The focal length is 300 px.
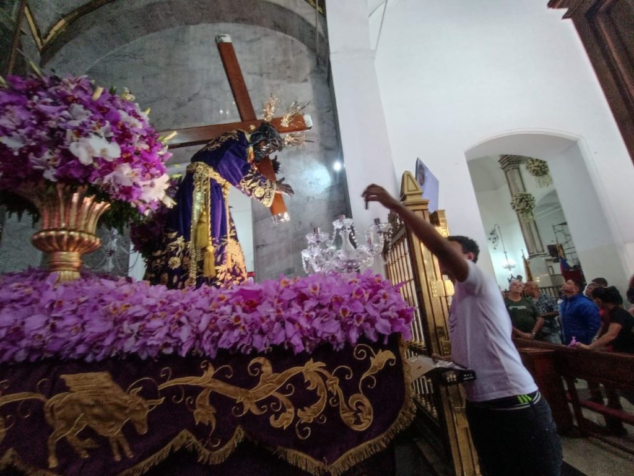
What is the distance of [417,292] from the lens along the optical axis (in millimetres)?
1887

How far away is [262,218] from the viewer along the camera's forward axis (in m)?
3.90

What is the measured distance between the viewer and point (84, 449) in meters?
0.82

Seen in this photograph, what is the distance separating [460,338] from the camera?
3.97ft

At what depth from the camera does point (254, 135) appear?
236cm

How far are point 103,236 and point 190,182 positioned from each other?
8.87ft

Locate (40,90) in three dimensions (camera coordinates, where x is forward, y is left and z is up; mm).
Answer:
(1181, 1091, 584)

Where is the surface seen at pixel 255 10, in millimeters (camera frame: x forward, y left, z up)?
(4441, 915, 3373)

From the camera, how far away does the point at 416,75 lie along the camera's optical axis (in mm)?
4031

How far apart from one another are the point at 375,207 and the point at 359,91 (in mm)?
1560

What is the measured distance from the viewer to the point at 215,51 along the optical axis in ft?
15.2

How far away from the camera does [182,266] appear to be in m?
1.68

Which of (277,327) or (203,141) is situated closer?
(277,327)

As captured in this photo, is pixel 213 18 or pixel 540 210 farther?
pixel 540 210

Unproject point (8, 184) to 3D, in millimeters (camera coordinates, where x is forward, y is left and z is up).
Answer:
(1122, 1158, 200)

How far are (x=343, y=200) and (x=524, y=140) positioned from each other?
263 cm

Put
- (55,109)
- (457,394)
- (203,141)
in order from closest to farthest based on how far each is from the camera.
(55,109) < (457,394) < (203,141)

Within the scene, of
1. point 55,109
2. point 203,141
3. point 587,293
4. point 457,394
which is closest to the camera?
point 55,109

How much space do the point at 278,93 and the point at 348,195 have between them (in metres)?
2.11

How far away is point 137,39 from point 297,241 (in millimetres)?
4175

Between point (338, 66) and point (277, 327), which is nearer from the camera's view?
point (277, 327)

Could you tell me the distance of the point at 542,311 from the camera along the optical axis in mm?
5566

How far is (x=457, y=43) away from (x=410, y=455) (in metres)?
4.90
